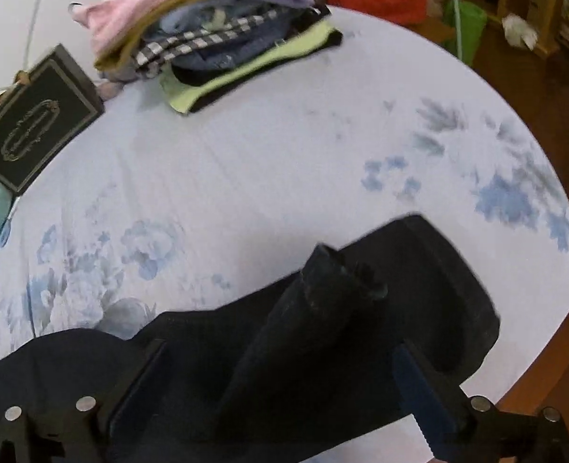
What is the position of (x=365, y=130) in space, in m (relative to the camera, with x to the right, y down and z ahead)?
(0.088, -0.112, 0.298)

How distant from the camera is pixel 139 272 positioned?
0.28 m

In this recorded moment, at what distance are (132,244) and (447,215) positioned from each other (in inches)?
13.03

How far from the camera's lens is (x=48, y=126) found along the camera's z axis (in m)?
0.40

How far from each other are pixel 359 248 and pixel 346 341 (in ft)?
0.26

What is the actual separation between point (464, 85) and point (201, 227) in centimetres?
38.4

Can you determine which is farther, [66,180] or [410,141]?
[66,180]

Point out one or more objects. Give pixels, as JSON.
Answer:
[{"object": "jeans", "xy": [330, 342]}]

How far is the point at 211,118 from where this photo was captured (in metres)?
0.36

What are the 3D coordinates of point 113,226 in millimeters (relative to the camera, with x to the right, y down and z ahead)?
(-215, -11, 321)

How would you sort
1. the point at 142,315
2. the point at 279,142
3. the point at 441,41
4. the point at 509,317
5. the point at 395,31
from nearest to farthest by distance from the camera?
the point at 509,317
the point at 142,315
the point at 279,142
the point at 395,31
the point at 441,41

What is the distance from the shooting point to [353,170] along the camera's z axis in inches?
10.95

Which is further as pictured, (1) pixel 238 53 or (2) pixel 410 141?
(1) pixel 238 53

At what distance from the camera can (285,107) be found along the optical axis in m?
0.34

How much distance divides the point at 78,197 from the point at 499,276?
21.49 inches

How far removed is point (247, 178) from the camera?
30.1cm

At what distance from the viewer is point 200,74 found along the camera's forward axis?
34.8cm

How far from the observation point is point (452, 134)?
0.27m
